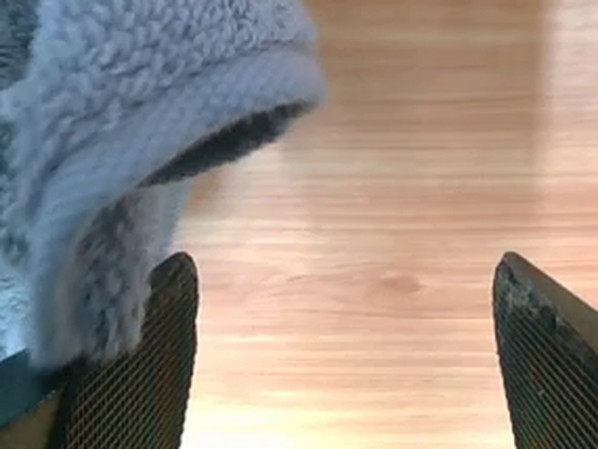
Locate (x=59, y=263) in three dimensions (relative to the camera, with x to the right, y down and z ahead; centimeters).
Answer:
(-2.7, 0.4, 9.5)

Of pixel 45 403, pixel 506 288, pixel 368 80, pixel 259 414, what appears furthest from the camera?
pixel 259 414

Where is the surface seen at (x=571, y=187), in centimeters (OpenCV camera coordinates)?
(6.0, -0.8, 17.6)

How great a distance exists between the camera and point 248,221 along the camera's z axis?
0.630 feet

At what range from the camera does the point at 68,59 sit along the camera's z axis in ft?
0.325

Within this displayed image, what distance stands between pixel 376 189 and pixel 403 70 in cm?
2.9

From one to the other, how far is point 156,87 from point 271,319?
0.370 ft

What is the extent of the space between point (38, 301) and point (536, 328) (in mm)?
69

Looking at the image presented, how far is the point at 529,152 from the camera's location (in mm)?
173

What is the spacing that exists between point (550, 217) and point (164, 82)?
10.9 cm

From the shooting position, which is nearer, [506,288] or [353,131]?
[506,288]

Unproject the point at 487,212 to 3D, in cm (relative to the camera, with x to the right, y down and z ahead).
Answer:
(4.3, -0.3, 18.2)

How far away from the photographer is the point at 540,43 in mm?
161

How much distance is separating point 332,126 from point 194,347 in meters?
0.057

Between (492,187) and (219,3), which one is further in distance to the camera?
(492,187)

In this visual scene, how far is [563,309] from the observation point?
115 millimetres

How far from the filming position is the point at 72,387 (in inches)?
3.60

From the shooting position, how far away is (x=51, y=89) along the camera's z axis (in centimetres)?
9.8

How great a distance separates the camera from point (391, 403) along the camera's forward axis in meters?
0.215

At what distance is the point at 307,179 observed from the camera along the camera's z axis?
184 millimetres

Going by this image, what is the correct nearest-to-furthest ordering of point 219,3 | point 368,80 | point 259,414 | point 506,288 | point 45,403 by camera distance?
point 45,403 < point 219,3 < point 506,288 < point 368,80 < point 259,414

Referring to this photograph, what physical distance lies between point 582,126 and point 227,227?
84mm
